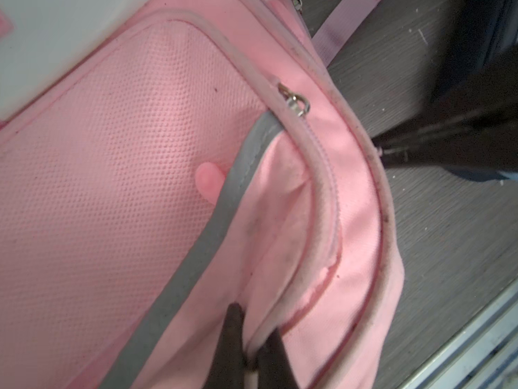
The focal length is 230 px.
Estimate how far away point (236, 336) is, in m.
0.07
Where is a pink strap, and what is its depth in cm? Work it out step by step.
Location: (337, 34)
Edges: (333, 10), (356, 29)
Span in pixels = √((356 - 333)² + (29 - 10)²) = 30 px
Real span ≈ 2.7 cm
Depth = focal length · real span / span in pixels = 230 · 2.7 / 30 = 20.7 cm
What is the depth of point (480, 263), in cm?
24.9
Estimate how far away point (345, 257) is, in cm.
9.7
